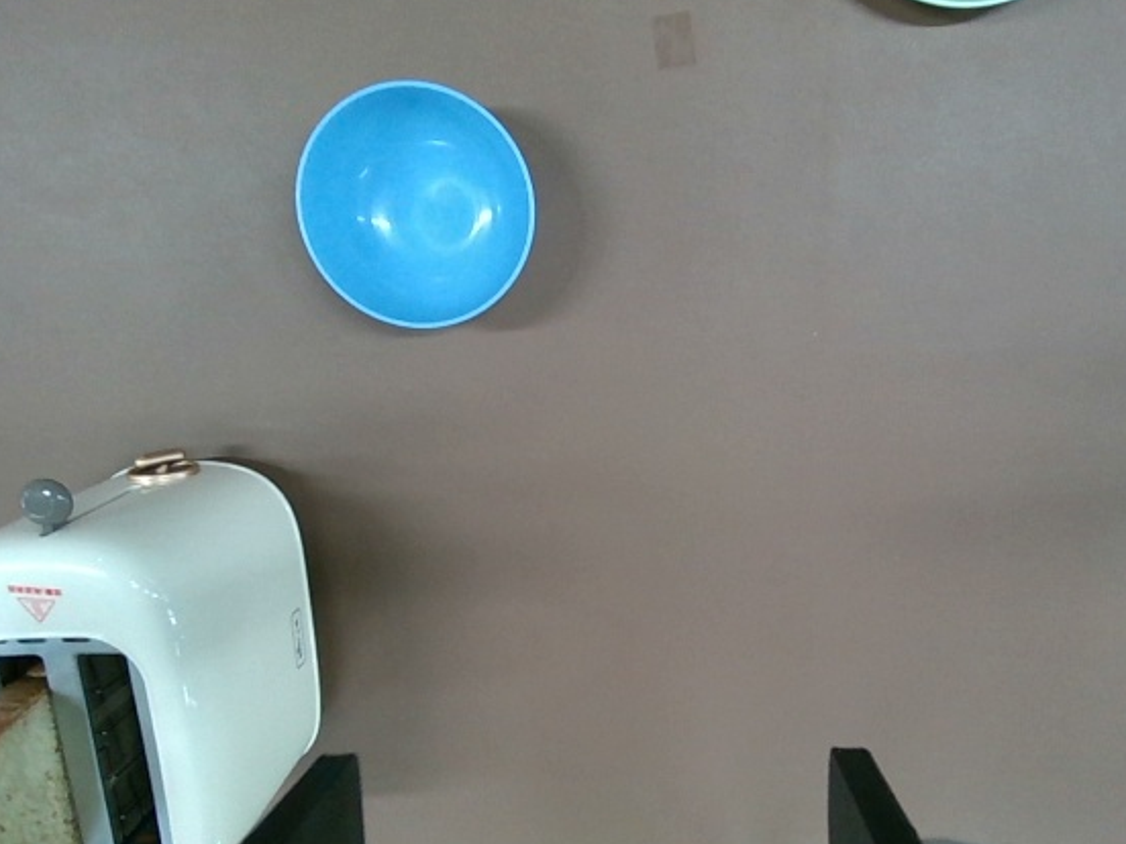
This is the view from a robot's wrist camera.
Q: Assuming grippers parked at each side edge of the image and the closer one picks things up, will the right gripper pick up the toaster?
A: no
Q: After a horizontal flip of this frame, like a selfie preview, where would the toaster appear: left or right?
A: right
